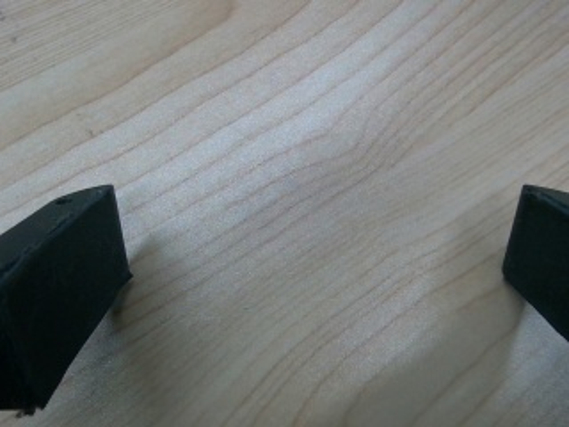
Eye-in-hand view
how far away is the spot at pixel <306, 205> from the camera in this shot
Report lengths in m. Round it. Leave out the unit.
0.10
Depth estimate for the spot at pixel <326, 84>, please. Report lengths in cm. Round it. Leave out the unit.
12
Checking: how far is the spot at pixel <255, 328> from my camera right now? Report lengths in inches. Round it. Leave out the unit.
4
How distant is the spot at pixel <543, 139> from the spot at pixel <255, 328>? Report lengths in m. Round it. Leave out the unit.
0.10
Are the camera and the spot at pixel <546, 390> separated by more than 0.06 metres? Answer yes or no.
Yes
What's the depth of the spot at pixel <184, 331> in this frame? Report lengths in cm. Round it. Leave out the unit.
9
